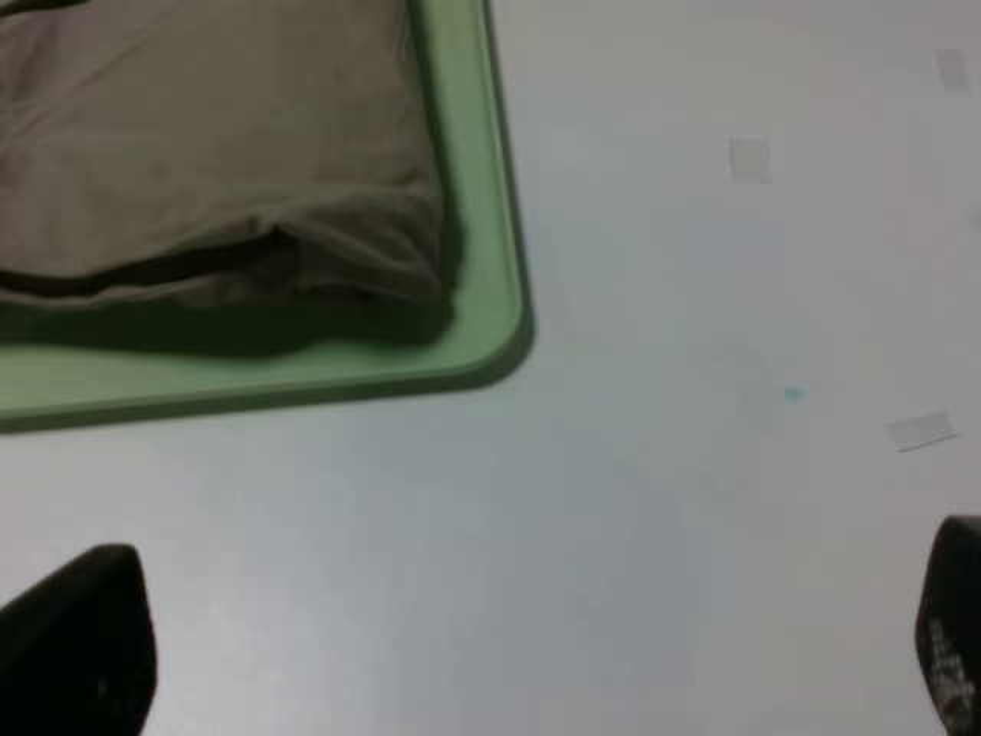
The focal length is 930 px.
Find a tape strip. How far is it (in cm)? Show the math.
Pixel: (926, 431)
Opposite edges: (893, 439), (950, 423)
Size in pixels = sqrt((950 - 893)^2 + (439 - 423)^2) = 59 px
Physical size ≈ 2.6 cm
Distance from the camera = focal length * physical size / size in pixels = 930 * 2.6 / 59 = 41.0 cm
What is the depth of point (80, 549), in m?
0.370
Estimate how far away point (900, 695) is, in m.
0.333
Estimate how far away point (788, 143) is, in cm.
47.0
